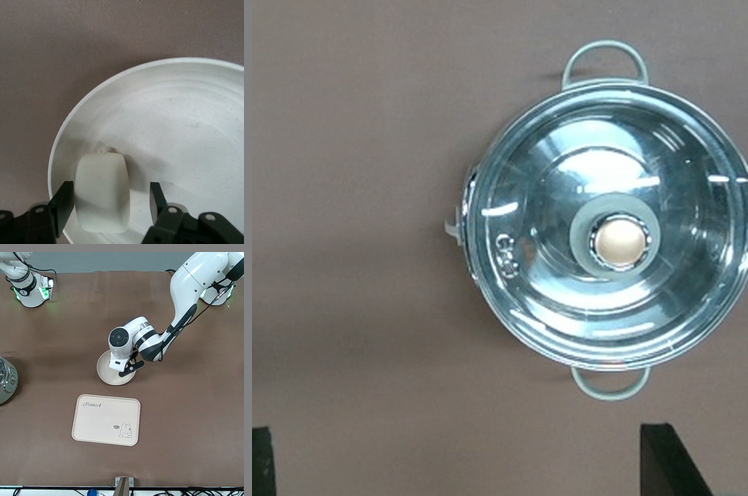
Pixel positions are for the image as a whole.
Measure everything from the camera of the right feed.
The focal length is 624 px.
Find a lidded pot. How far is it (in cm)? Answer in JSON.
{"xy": [618, 239], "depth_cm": 46.6}
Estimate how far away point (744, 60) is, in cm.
61.8
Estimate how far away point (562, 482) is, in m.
0.68
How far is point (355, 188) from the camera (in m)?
0.65
